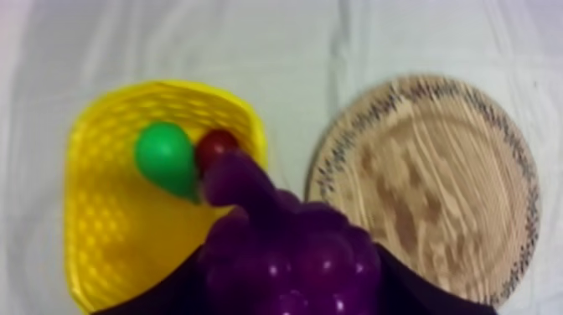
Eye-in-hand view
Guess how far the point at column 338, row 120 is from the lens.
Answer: 39.3 cm
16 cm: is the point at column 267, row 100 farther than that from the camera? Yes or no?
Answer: yes
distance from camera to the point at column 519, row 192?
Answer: 36.2 cm
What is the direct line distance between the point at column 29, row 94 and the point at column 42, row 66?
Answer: 5.2 cm
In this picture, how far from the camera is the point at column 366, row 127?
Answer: 39.3 cm
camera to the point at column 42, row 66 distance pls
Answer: 42.4 cm
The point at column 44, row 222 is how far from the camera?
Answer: 38.1 cm
